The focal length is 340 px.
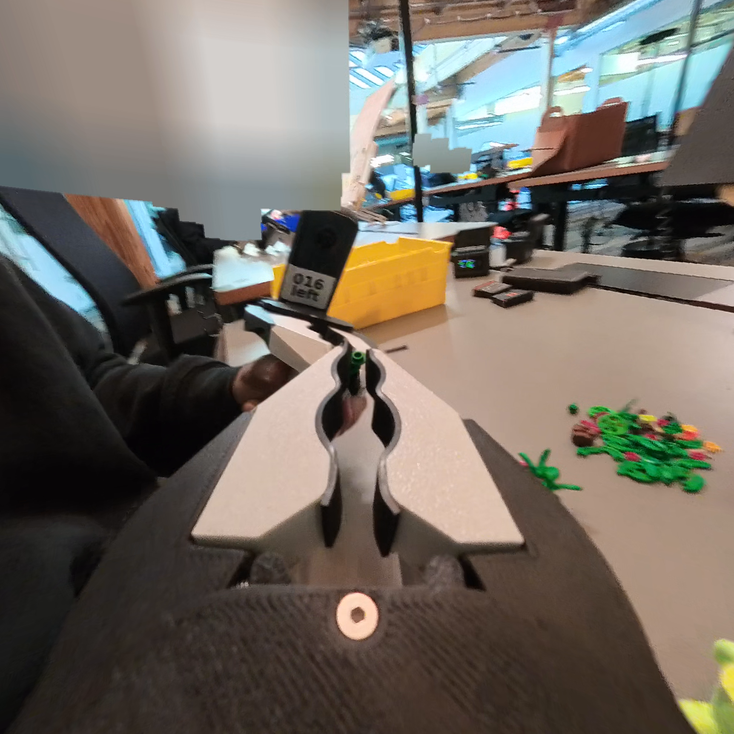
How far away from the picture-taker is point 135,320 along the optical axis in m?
1.118

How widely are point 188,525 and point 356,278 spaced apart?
50.1cm

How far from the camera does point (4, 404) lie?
0.648 ft

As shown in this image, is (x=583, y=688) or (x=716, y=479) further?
(x=716, y=479)

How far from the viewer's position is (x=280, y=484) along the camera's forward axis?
0.073 metres

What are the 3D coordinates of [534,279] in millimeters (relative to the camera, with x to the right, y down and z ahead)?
(281, -145, 589)

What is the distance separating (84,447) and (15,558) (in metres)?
0.089

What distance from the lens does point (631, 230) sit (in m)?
3.470

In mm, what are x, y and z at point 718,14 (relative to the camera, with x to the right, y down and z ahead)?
(4650, -4657, 4841)

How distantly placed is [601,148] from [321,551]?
2669 mm

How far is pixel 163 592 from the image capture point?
54 mm

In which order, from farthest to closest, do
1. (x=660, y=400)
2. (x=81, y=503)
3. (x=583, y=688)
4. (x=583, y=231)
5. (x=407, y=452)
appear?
(x=583, y=231) > (x=660, y=400) > (x=81, y=503) > (x=407, y=452) > (x=583, y=688)

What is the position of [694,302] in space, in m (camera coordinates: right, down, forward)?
(0.427, -0.083, 0.462)

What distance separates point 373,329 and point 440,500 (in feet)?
1.645

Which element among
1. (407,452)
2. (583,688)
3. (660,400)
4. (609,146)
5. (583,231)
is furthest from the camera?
(609,146)

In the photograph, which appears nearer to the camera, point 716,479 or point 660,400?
point 716,479

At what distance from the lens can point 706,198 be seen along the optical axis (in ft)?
5.015

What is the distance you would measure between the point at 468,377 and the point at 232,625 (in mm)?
365

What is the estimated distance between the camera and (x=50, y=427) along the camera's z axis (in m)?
0.219

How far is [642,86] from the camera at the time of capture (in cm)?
493.5

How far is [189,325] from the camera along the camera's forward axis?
1.192 m

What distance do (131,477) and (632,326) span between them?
554 mm
